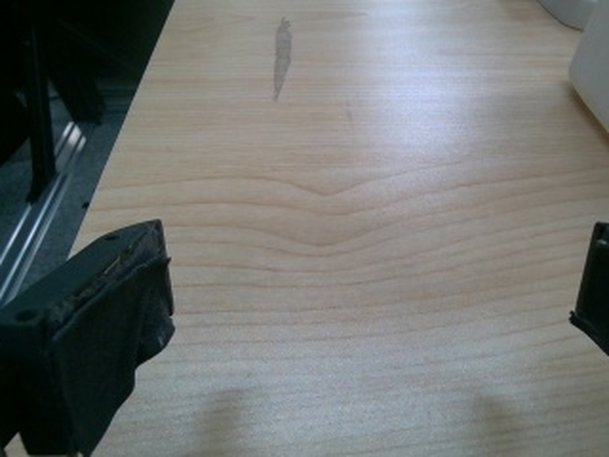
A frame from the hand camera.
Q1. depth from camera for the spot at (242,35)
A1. 23.5 cm

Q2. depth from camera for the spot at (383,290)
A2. 12.5 cm

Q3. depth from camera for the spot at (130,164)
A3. 16.6 cm

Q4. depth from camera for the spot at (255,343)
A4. 11.6 cm

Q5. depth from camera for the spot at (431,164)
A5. 16.2 cm

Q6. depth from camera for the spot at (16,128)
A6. 87.3 cm

